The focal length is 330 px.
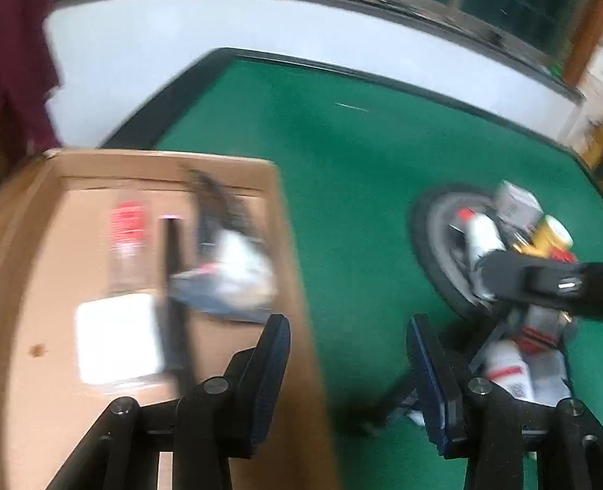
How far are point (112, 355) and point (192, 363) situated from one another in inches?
1.73

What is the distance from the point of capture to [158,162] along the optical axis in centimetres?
22.8

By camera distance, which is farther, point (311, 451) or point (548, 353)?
point (548, 353)

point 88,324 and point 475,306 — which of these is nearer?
point 88,324

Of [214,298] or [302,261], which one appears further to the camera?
[302,261]

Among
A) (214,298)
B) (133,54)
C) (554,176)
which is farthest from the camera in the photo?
(133,54)

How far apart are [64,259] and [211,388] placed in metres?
0.183

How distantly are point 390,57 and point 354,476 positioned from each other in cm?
123.3

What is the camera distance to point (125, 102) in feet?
3.915

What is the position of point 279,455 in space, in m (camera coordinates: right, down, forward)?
(-0.015, 0.106, 0.143)

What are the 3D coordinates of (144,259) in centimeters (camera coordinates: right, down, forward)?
(-10.2, 0.9, 19.7)

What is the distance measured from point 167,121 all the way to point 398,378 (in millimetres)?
338

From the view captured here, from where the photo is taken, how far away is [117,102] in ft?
3.906

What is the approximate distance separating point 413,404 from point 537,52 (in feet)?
4.886

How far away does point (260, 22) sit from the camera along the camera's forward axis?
96.9cm

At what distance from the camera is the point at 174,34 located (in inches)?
39.03

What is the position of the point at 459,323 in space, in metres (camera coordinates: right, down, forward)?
(0.115, 0.058, 0.219)

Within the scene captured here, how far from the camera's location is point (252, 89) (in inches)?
16.62

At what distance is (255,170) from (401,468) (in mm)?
223

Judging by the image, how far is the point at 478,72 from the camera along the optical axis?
101.2 centimetres

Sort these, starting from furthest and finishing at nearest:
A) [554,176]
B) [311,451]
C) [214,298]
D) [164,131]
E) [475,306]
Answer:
[554,176] → [164,131] → [475,306] → [214,298] → [311,451]

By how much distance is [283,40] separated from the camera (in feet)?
3.334

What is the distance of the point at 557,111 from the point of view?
1.041 m
